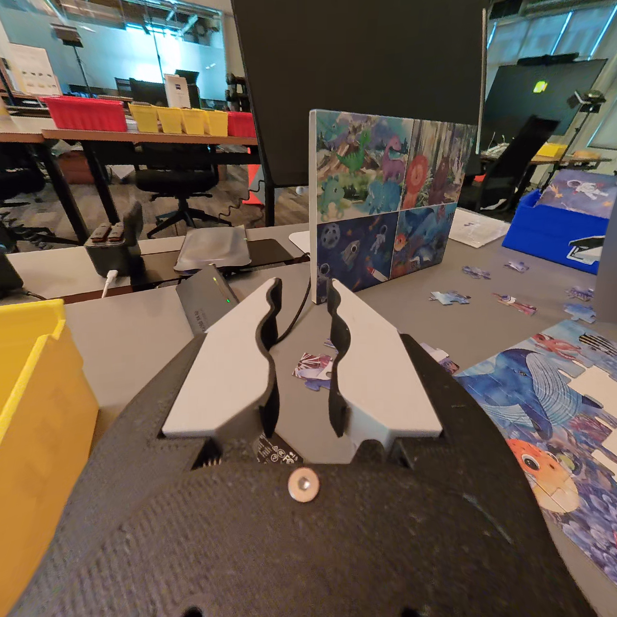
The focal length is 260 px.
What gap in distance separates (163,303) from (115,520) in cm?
33.2

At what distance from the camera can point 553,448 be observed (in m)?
0.222

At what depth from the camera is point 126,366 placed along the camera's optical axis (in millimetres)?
257

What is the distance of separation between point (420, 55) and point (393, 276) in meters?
0.314

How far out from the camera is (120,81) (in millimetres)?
3556

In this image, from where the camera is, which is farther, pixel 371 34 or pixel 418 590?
pixel 371 34

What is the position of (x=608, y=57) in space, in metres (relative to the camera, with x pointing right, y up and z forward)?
(4.826, 4.041, 4.160)

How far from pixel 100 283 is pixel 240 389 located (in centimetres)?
40.2

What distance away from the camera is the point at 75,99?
1.088 m

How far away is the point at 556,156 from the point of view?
3.007m

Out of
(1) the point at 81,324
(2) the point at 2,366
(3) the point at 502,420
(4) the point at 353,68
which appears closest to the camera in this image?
(2) the point at 2,366

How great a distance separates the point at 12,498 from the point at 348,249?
0.344 meters

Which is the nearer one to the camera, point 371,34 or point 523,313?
point 371,34

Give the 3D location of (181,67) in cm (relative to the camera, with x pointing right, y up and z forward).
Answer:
(-238.2, 450.3, 484.0)

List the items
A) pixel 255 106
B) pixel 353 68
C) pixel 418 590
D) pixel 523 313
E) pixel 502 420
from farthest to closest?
1. pixel 523 313
2. pixel 353 68
3. pixel 255 106
4. pixel 502 420
5. pixel 418 590

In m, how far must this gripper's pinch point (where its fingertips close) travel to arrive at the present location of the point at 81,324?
0.300

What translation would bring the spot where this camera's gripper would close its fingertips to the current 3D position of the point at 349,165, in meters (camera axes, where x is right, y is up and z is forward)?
(0.048, 0.153, 0.150)

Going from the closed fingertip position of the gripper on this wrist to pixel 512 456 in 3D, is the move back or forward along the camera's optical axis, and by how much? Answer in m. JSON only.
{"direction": "back", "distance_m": 0.094}

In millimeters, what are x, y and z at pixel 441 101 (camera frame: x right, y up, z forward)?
(211, 328, 410)

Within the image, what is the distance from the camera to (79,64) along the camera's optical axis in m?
3.404

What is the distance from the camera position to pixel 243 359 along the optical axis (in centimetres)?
8.4

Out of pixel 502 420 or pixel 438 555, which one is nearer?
pixel 438 555

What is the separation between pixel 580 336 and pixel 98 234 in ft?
2.217

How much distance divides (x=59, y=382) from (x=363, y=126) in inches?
14.04

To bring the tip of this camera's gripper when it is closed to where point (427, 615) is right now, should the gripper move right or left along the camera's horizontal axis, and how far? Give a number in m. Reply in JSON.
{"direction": "right", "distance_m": 0.017}

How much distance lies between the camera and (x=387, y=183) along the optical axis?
13.63 inches

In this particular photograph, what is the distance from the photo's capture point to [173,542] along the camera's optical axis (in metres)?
0.043
